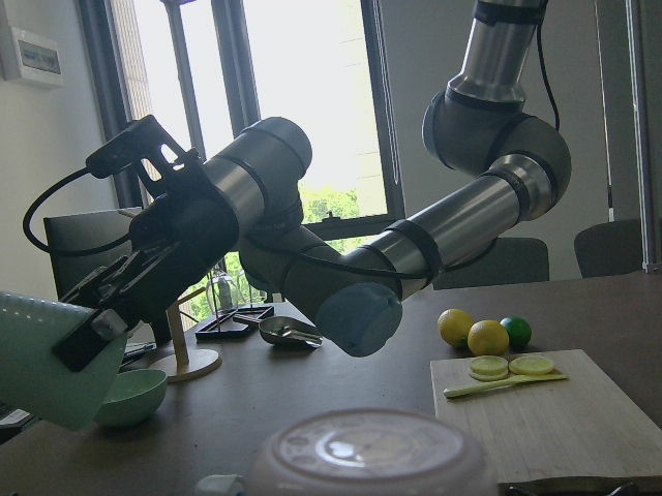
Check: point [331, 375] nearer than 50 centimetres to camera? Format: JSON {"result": false}
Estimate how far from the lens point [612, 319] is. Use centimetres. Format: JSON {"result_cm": 90.1}
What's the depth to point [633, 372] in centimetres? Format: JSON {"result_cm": 68.2}
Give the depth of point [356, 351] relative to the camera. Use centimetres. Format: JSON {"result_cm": 44.3}
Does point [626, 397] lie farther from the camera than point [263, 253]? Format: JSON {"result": true}
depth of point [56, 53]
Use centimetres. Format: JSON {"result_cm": 276.8}
